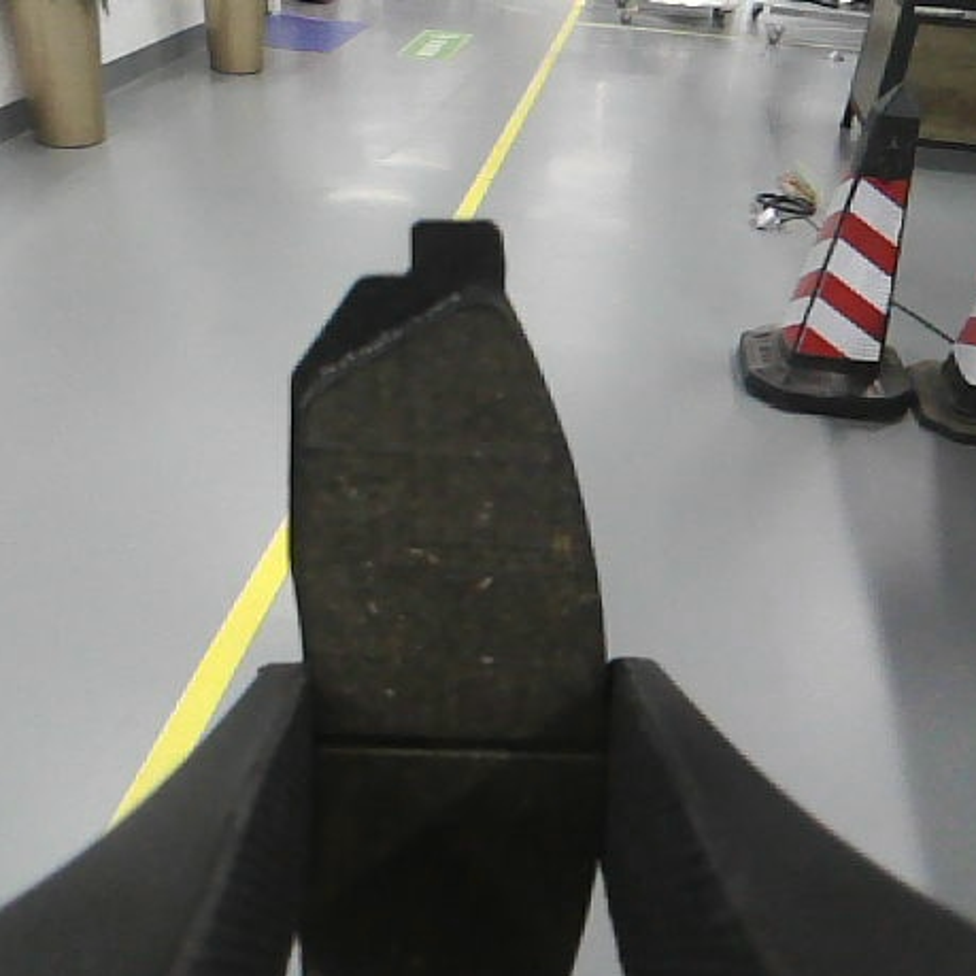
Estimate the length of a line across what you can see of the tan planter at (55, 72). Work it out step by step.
Real size ≈ 25.6 cm
Edge pixels: (21, 75), (100, 70)
Apparent size = √((100 - 21)² + (75 - 70)²) = 79 px
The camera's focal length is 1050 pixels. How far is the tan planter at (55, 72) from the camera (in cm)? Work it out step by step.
Distance = focal length × real size / apparent size = 1050 × 25.6 / 79 = 340.3 cm
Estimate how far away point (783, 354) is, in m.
2.427
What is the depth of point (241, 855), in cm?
8.7
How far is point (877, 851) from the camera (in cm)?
135.4
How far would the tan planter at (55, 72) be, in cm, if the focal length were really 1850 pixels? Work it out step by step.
Distance = focal length × real size / apparent size = 1850 × 25.6 / 79 = 599.5 cm
